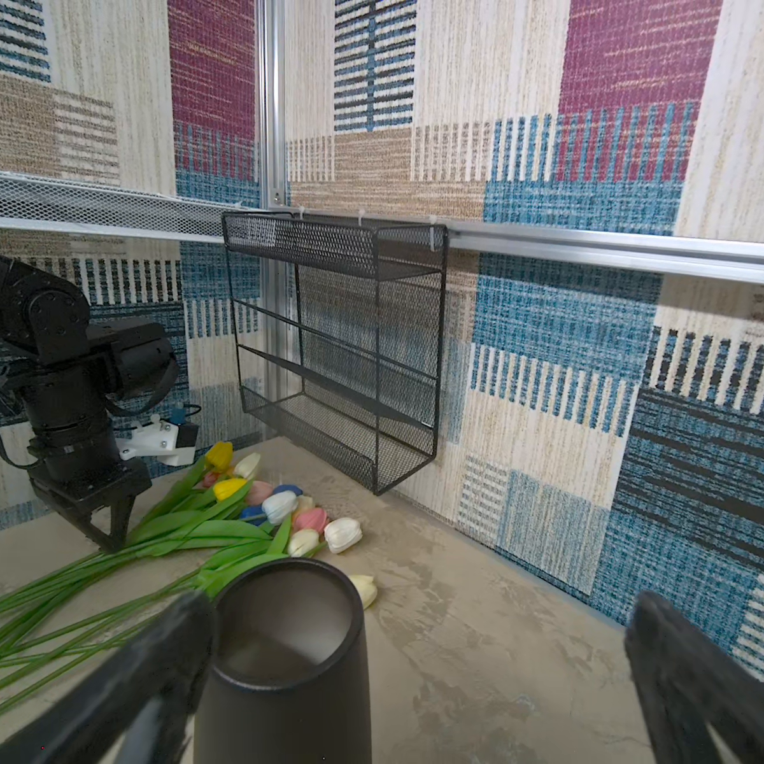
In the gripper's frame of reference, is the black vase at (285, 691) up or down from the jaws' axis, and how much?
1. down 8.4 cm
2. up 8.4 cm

1. down 8.4 cm

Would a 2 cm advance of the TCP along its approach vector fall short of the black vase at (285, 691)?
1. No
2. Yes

2. Yes

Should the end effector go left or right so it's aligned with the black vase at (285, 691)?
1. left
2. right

1. left

